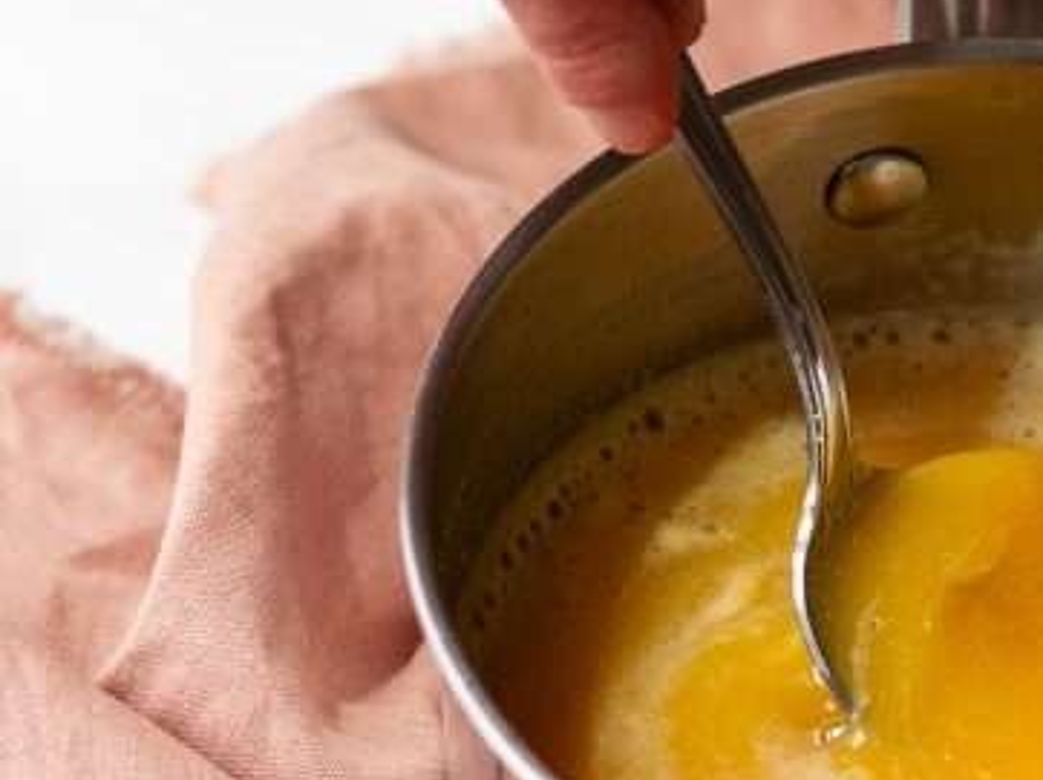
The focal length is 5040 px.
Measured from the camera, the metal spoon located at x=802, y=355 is 66.5 centimetres away.
